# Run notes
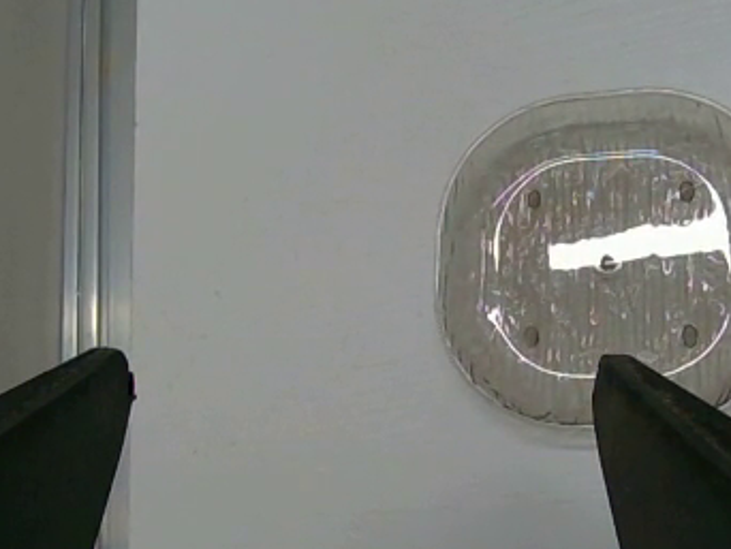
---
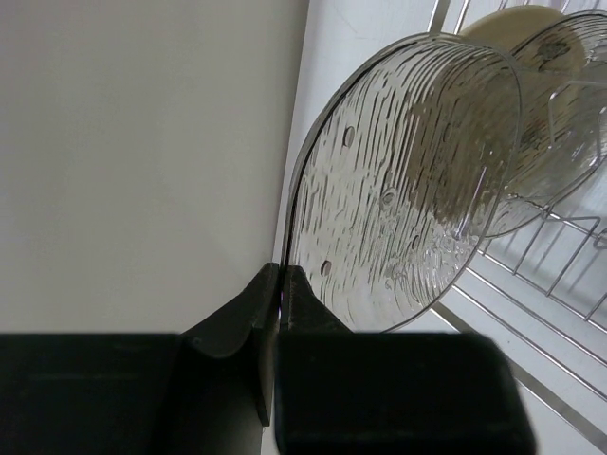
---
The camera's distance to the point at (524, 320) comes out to 348 mm.
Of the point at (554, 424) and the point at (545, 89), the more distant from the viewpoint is the point at (554, 424).
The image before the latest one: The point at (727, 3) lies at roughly 365 mm from the camera.
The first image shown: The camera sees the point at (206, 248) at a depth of 441 mm.
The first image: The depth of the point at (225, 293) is 430 mm.
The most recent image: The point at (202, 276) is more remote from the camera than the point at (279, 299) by 528 mm.
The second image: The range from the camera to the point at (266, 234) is 682 mm.
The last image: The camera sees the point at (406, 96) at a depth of 154 mm.
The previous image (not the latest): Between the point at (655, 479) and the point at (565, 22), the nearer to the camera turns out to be the point at (655, 479).
